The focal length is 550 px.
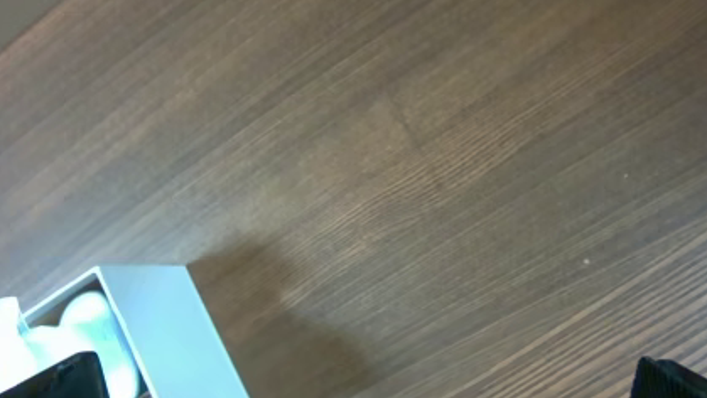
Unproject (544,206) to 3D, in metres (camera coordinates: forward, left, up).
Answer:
(0.397, -0.141, -0.006)

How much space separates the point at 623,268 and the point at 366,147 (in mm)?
211

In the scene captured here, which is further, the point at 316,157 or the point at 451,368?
the point at 316,157

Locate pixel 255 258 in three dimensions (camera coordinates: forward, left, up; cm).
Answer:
(45.9, 8.0, -4.9)

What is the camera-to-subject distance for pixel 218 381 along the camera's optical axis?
0.423m

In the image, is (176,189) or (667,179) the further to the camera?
(176,189)

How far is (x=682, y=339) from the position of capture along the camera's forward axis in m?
0.362

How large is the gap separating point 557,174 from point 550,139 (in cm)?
2.7

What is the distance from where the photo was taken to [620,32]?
395mm

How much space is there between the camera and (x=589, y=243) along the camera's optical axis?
385 millimetres

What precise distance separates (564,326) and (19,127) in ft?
1.736

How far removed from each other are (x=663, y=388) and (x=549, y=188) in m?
0.329

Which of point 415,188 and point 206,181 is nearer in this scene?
point 415,188

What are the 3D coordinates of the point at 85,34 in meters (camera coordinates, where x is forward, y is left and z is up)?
(0.539, 0.260, 0.160)

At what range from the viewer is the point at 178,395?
1.229 feet

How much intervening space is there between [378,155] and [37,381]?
14.54 inches

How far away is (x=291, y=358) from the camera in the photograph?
440 millimetres

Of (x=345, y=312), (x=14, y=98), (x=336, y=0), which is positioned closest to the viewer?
(x=345, y=312)

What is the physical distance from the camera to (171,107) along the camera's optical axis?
1.642ft

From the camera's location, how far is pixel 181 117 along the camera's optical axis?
0.496 metres

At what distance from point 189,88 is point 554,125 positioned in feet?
1.035

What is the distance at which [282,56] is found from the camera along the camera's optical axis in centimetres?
47.4

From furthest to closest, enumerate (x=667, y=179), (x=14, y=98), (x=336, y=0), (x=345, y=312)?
(x=14, y=98)
(x=336, y=0)
(x=345, y=312)
(x=667, y=179)
